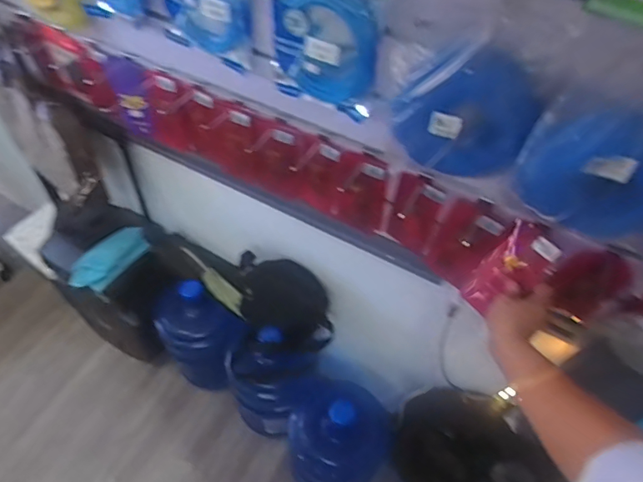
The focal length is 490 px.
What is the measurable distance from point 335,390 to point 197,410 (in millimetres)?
499

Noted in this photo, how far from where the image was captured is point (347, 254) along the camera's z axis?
105.9 centimetres

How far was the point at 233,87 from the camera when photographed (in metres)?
0.892

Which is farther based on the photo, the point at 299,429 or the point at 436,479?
the point at 436,479

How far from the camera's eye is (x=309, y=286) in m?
1.161

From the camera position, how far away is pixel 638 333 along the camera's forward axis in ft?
2.406

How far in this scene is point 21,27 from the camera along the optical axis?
41.48 inches

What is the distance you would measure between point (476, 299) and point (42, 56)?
1041 mm

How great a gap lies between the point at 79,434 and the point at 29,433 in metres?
0.139

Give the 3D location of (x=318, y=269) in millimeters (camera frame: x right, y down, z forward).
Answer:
(-9, 71, 1194)

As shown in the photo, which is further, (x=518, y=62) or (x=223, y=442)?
(x=223, y=442)

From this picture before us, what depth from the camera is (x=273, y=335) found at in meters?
1.226

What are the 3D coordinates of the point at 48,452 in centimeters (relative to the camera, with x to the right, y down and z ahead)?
(-83.1, 64.4, 145.5)

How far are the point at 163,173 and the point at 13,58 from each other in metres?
0.390

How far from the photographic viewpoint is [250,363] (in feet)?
4.107

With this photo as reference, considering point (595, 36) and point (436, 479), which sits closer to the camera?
point (595, 36)

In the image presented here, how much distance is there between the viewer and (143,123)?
1.058 meters

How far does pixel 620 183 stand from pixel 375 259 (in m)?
0.500

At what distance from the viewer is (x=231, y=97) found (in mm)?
912

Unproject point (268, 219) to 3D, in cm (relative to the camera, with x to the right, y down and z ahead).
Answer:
(-12.4, -4.8, 114.0)

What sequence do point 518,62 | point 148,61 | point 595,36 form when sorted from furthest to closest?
point 148,61, point 518,62, point 595,36

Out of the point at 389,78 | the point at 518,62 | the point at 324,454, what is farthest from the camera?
the point at 324,454

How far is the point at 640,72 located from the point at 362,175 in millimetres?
417
